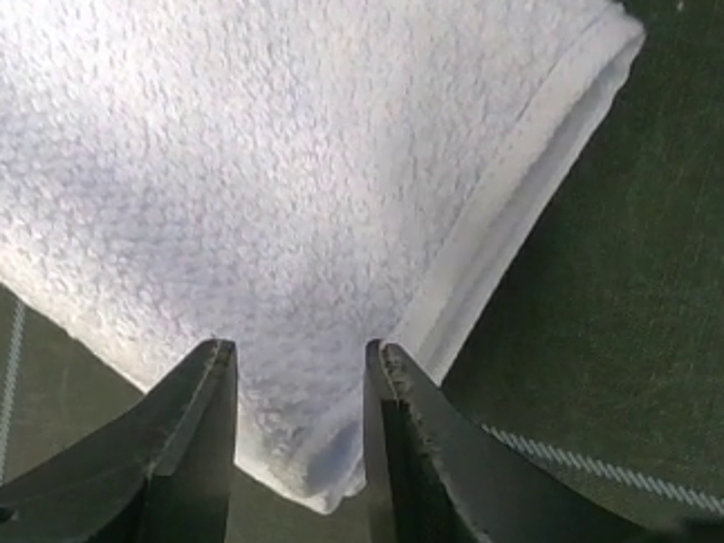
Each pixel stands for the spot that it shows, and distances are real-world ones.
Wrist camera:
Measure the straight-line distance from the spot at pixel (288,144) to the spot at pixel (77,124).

5.0 centimeters

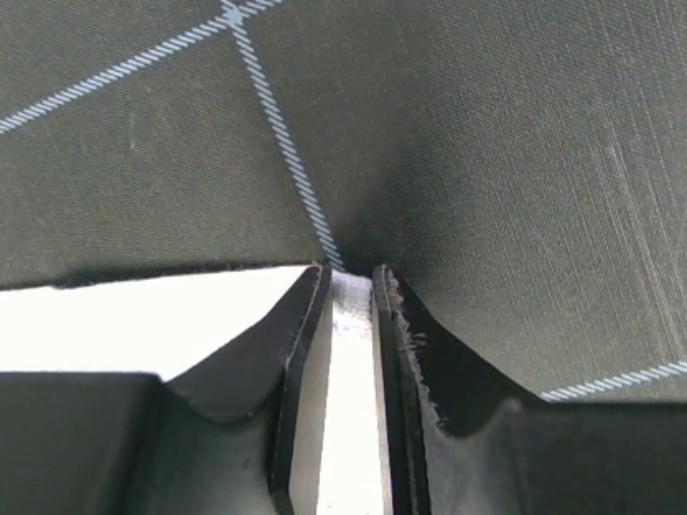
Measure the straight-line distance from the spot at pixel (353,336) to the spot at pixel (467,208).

3.9 centimeters

